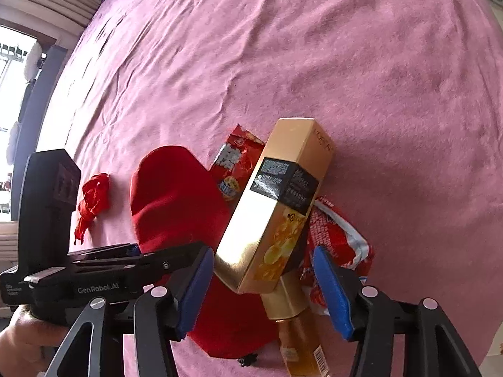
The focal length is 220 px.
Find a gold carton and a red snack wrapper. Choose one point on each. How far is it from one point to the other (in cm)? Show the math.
Gold carton: at (259, 240), depth: about 13.2 cm
Red snack wrapper: at (231, 169), depth: about 18.4 cm
Gap across the image: about 5.5 cm
Depth gap = 18.4 - 13.2 = 5.2 cm
Total distance = sqrt(gap across the image^2 + depth gap^2) = sqrt(5.5^2 + 5.2^2) = 7.6 cm
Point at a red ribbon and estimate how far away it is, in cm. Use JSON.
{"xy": [94, 203], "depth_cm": 27.6}
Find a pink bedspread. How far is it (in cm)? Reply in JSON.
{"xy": [390, 48], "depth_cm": 15.3}
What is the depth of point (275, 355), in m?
0.17
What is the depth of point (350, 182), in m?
0.17
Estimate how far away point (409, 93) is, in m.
0.15
